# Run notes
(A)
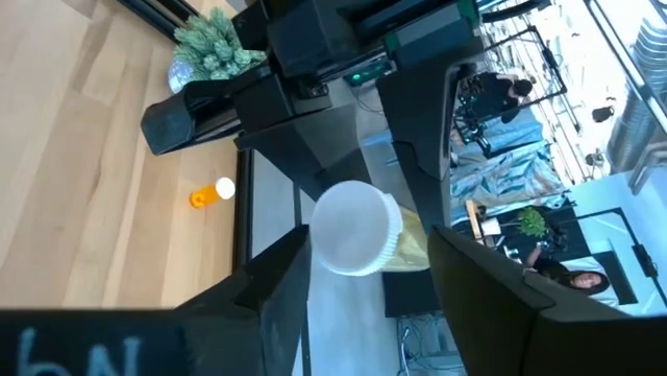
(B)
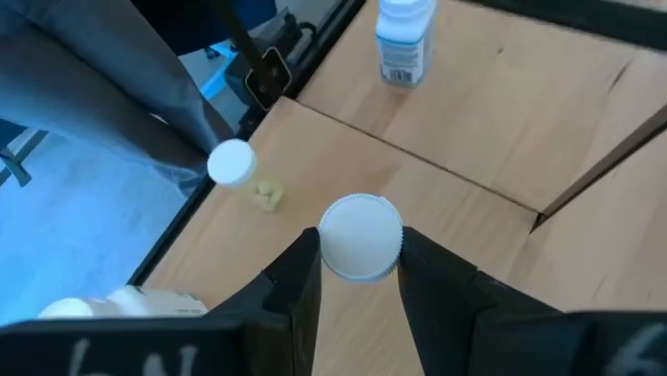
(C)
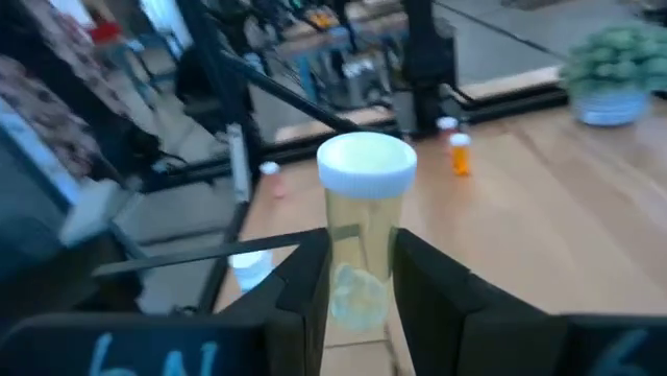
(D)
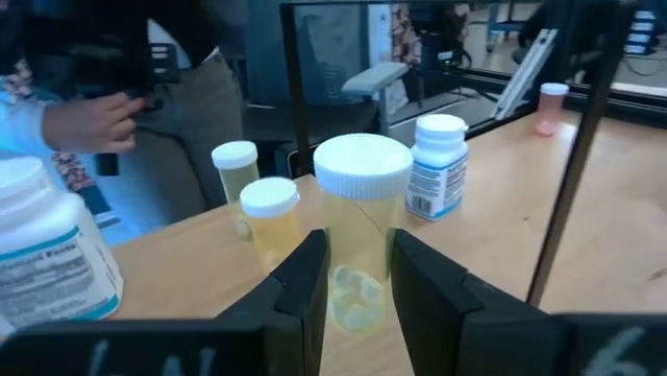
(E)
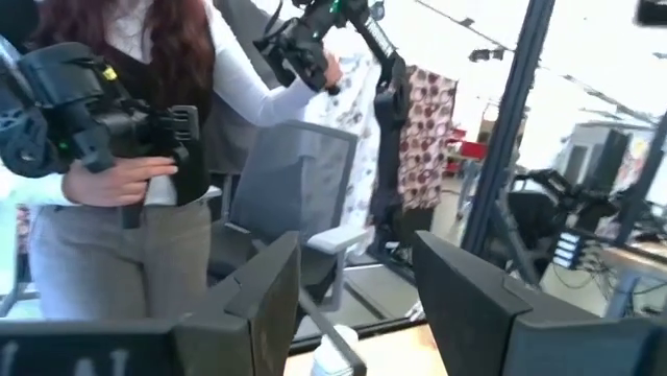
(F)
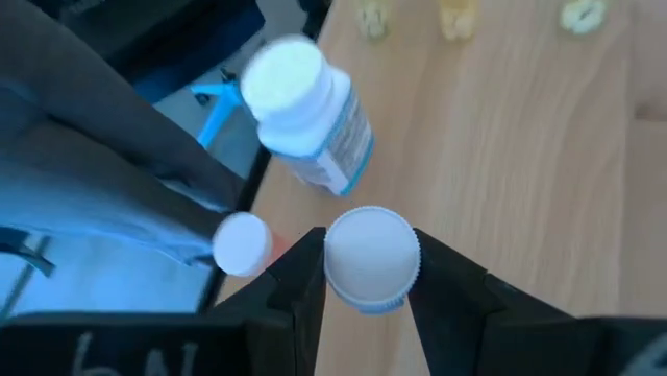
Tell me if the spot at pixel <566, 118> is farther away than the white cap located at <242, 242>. yes
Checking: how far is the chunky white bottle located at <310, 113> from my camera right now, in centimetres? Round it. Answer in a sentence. The z-distance from the camera to the chunky white bottle located at <310, 113> is 15 cm.
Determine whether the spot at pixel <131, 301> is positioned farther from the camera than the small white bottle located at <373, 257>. yes
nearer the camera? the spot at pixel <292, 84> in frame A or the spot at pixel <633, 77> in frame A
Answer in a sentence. Comparing the spot at pixel <292, 84> in frame A with the spot at pixel <633, 77> in frame A, the nearer to the camera is the spot at pixel <292, 84> in frame A.
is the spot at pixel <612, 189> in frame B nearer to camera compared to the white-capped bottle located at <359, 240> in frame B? no
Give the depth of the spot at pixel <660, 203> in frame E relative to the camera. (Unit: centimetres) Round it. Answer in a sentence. The spot at pixel <660, 203> in frame E sits 151 cm from the camera.
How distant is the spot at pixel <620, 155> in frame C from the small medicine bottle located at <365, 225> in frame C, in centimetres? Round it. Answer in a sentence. Measured point to point, the small medicine bottle located at <365, 225> in frame C and the spot at pixel <620, 155> in frame C are 54 cm apart.
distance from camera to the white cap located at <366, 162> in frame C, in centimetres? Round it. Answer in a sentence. The z-distance from the camera to the white cap located at <366, 162> in frame C is 9 cm.
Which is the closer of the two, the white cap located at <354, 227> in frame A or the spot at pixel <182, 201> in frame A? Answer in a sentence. Of the white cap located at <354, 227> in frame A and the spot at pixel <182, 201> in frame A, the shallower in depth is the white cap located at <354, 227> in frame A.
